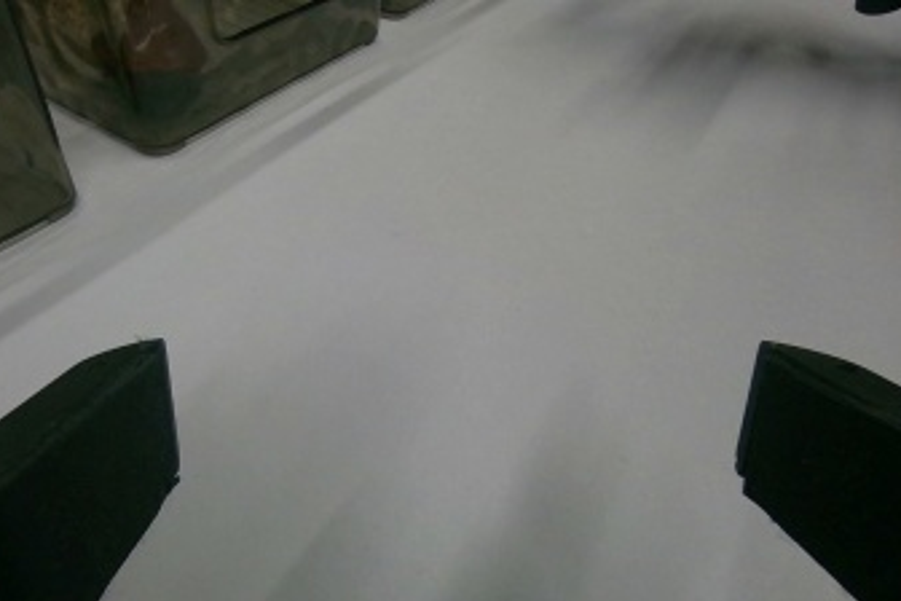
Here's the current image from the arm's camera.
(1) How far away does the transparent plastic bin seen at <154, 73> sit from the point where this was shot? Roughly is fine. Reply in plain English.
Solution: The transparent plastic bin seen at <154, 73> sits about 198 mm away.
